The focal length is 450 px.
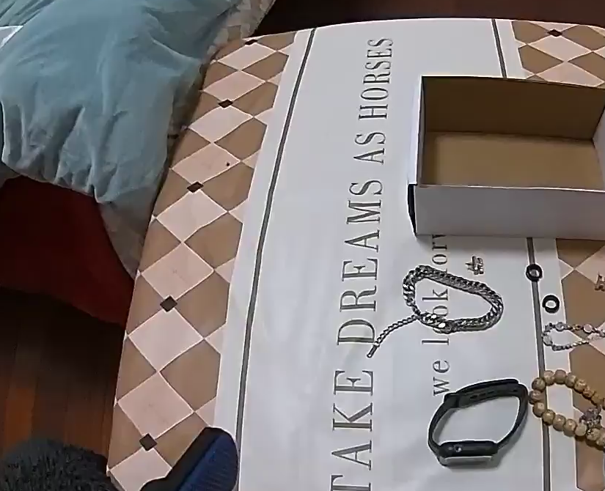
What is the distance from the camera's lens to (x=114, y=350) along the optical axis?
912mm

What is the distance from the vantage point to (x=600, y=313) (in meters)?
0.29

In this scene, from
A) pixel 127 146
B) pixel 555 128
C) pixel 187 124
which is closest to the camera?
pixel 555 128

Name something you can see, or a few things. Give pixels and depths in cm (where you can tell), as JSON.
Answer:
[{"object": "empty white cardboard box", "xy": [529, 151], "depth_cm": 37.1}, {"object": "wooden bead bracelet", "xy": [587, 407]}, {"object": "black smart band", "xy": [477, 422]}, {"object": "blue duvet", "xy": [70, 23]}, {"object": "silver chain bracelet", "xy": [452, 301]}, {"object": "thin silver bracelet", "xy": [598, 338]}]

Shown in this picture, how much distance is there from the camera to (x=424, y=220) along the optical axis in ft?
1.10

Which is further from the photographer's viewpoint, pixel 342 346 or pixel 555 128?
pixel 555 128

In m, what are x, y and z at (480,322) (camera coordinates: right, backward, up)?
(0.129, -0.307, -0.056)

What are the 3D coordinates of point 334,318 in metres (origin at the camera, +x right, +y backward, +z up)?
(0.024, -0.342, -0.056)

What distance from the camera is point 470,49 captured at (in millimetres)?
460

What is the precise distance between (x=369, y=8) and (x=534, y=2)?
534mm

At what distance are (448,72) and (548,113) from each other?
133 mm

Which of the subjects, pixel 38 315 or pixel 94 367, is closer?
pixel 94 367

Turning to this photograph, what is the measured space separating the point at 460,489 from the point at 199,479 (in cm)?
23.9

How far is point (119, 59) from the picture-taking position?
41.3cm

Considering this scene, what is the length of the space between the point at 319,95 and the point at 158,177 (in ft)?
0.62

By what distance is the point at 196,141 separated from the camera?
0.48m

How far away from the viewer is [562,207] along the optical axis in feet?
0.93

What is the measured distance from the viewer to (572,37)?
1.454 ft
